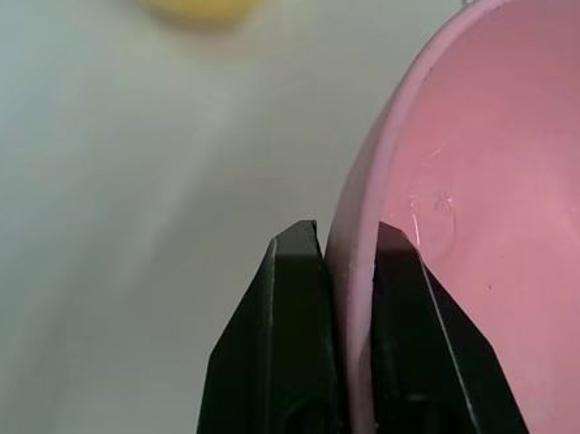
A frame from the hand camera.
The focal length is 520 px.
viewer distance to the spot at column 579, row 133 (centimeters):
14.0
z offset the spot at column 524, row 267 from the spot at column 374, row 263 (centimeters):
7.3
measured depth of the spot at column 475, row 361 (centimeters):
6.2
